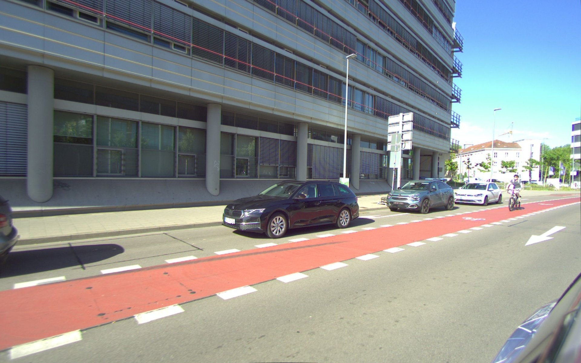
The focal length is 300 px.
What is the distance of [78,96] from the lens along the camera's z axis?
1027 centimetres

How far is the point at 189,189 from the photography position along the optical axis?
1263 centimetres

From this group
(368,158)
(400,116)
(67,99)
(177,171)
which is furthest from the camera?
(368,158)

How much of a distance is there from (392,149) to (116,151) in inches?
546

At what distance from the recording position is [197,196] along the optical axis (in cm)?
1262

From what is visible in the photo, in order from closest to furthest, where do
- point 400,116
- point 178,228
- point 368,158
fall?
point 178,228, point 400,116, point 368,158

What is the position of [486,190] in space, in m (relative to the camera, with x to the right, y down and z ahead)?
(12.04, 0.71, 18.11)

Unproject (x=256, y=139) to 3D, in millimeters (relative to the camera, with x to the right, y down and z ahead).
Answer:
(-1583, -1967, 15978)

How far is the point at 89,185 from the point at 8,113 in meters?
2.89

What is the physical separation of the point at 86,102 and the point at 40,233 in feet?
17.6

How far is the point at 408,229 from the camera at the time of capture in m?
9.04

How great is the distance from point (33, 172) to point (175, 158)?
4772mm

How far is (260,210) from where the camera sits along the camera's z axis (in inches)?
300

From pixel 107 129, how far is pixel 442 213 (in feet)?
46.4

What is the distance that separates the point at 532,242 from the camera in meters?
7.35

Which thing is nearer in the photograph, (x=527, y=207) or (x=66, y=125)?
(x=66, y=125)

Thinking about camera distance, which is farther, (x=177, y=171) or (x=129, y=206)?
(x=177, y=171)

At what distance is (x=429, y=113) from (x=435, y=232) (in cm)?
2577

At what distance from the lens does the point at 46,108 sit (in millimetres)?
9044

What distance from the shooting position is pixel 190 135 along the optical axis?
13490 millimetres

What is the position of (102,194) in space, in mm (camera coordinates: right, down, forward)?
(-6300, 524, 10275)

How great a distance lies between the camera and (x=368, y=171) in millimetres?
24014
